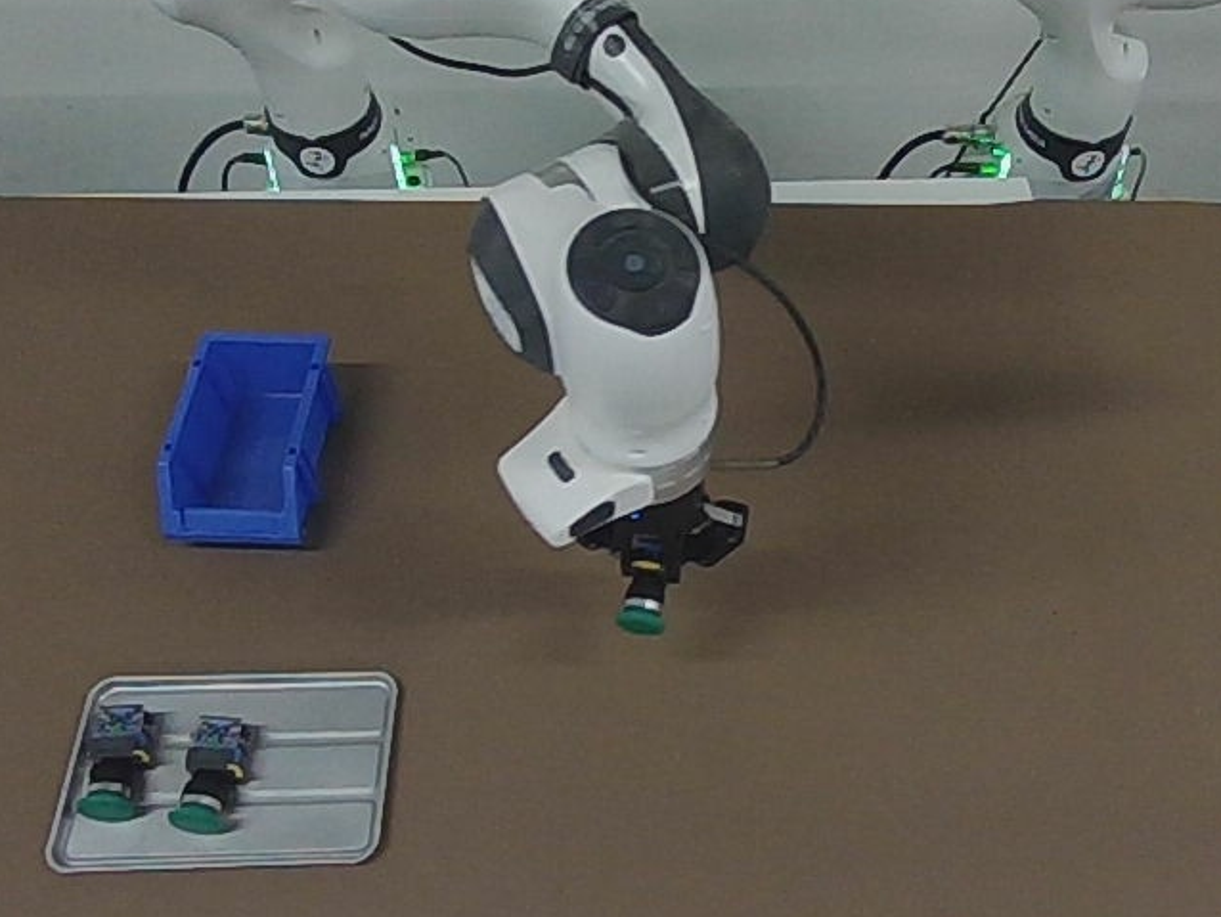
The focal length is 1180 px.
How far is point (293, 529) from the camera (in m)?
0.974
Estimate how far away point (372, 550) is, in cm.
99.3
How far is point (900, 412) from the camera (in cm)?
108.9
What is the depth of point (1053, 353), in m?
1.134
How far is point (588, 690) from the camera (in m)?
0.926
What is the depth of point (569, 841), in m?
0.858
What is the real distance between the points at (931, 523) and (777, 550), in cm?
13.7
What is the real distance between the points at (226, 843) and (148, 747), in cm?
9.8
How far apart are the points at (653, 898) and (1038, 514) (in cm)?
46.1
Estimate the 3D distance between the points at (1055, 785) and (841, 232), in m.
0.593
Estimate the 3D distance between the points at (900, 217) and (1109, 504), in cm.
38.7
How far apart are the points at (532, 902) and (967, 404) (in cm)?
58.0
